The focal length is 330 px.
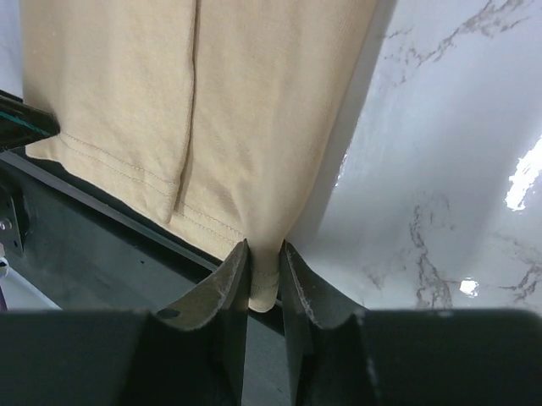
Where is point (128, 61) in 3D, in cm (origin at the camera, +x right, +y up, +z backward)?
(-6.9, 7.0, -16.0)

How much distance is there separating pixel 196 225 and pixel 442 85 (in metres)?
0.119

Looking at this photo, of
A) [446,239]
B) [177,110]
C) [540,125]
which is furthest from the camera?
[177,110]

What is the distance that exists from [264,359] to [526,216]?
13.9 centimetres

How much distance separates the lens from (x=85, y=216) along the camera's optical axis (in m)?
0.237

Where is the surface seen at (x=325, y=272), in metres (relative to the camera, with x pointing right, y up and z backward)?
(0.024, -0.030, -0.144)

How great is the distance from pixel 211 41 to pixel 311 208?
81 mm

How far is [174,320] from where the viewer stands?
0.064m

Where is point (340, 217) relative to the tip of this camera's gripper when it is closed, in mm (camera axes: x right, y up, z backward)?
(30, 15, 17)

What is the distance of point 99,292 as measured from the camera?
0.255 meters

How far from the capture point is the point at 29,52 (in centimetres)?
19.4

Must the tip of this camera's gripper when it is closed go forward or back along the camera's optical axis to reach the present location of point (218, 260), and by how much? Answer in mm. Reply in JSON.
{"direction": "forward", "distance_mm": 34}

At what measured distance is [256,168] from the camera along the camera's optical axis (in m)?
0.141

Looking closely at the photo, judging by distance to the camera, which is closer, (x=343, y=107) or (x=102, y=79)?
(x=343, y=107)

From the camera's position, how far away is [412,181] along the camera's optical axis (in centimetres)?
11.4

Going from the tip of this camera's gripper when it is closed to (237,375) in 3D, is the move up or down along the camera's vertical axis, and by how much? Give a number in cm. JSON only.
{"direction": "down", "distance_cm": 2.3}

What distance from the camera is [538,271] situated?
102 millimetres

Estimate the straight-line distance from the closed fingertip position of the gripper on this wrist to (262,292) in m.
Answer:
0.021

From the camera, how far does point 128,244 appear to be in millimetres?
218

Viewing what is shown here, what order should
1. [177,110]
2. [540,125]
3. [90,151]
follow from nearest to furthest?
[540,125] < [177,110] < [90,151]

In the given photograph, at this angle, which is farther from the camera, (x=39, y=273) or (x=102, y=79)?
(x=39, y=273)

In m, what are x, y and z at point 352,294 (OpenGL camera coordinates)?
(0.035, -0.039, -0.141)

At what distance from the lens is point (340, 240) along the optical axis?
0.136m

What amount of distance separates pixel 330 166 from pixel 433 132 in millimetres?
37

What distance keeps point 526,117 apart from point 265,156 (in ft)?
0.282

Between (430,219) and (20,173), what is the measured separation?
12.06 inches

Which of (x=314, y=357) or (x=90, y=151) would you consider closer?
(x=314, y=357)
